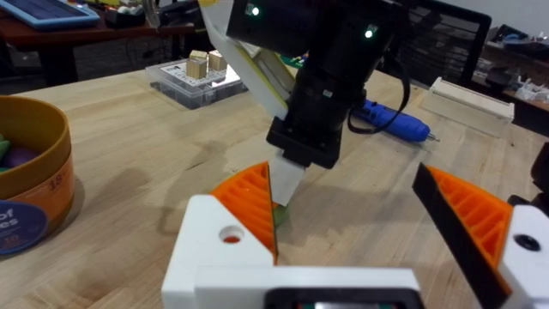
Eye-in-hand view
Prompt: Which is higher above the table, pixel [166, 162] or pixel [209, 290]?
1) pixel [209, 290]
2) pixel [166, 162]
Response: 1)

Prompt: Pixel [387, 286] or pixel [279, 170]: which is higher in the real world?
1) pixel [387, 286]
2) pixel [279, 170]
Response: 1)

